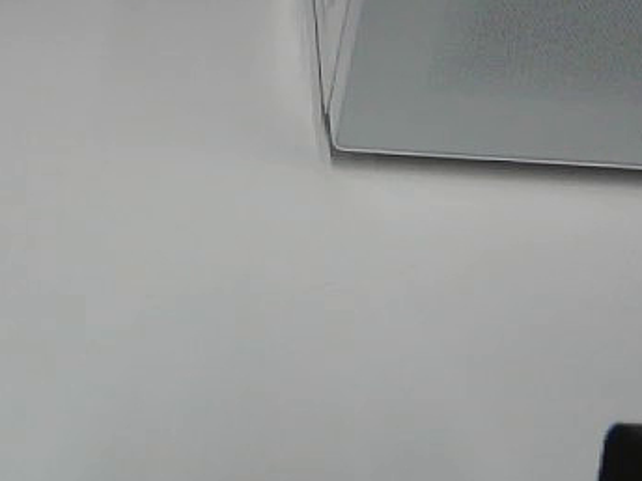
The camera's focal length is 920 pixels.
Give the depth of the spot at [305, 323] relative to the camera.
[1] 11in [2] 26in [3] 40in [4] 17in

[4]

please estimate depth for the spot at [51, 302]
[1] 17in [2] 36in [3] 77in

[1]

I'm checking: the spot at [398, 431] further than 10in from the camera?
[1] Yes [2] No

[1]

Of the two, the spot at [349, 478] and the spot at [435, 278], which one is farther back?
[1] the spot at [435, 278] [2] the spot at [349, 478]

[1]

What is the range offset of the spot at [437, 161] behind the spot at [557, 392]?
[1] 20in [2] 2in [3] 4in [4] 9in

[3]

